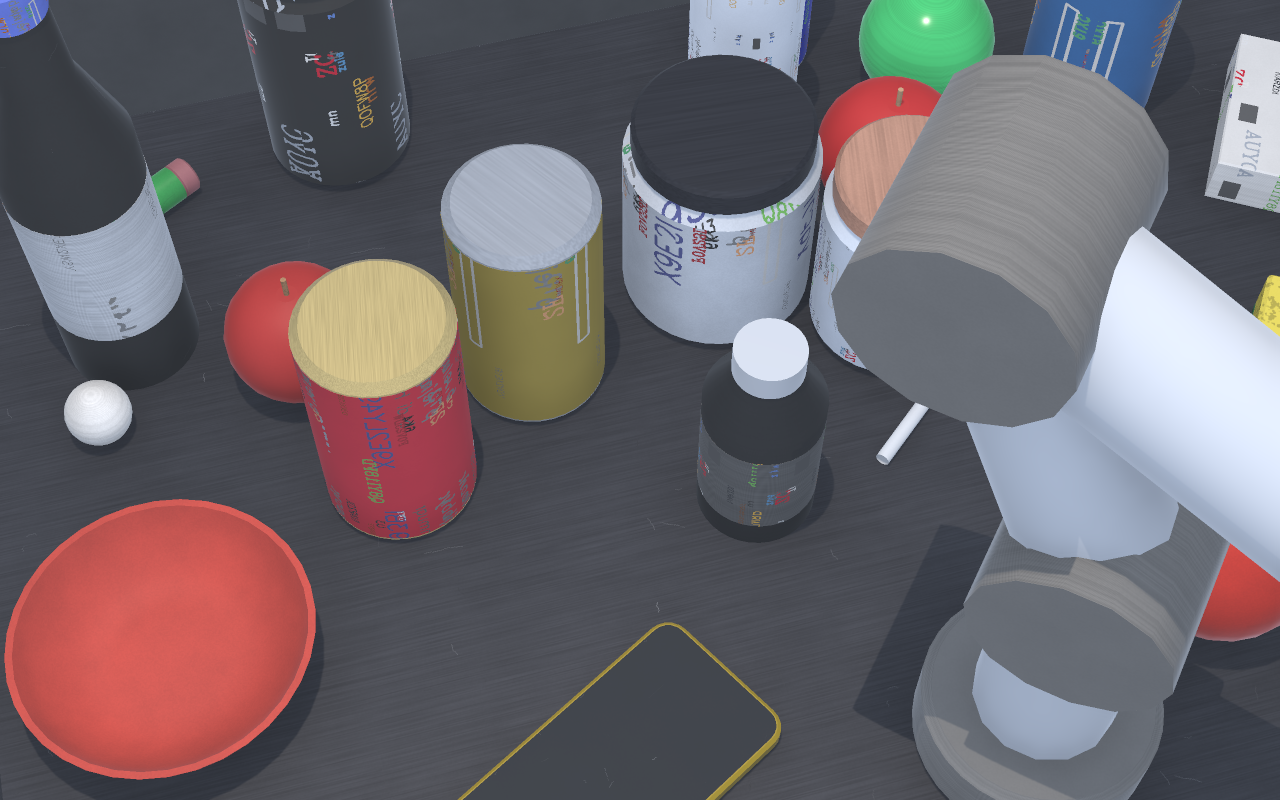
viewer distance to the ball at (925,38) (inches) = 35.8
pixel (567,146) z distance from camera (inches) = 37.3
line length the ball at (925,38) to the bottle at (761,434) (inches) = 10.1
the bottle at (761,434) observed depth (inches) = 29.8
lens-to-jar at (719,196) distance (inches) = 31.2
